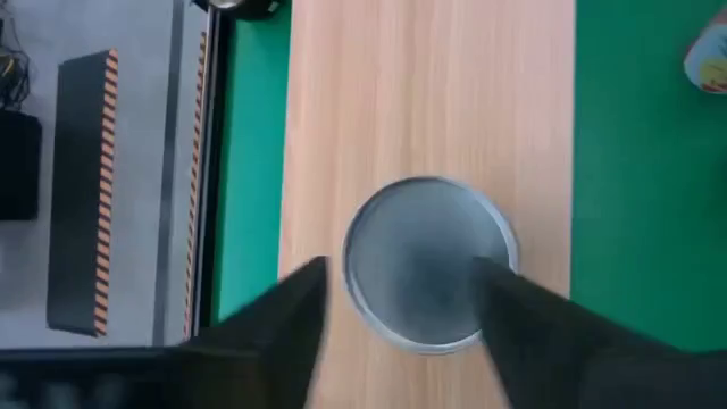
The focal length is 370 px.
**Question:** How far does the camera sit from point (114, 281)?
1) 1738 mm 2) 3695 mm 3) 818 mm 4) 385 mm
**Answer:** 1) 1738 mm

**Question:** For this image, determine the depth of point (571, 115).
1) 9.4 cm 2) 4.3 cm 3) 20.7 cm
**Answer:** 3) 20.7 cm

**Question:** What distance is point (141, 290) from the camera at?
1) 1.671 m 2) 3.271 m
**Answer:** 1) 1.671 m

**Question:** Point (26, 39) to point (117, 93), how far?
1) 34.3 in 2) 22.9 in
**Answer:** 1) 34.3 in

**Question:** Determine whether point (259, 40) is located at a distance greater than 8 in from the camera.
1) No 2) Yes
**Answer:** 2) Yes

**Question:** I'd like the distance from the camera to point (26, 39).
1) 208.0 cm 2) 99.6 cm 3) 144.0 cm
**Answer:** 1) 208.0 cm

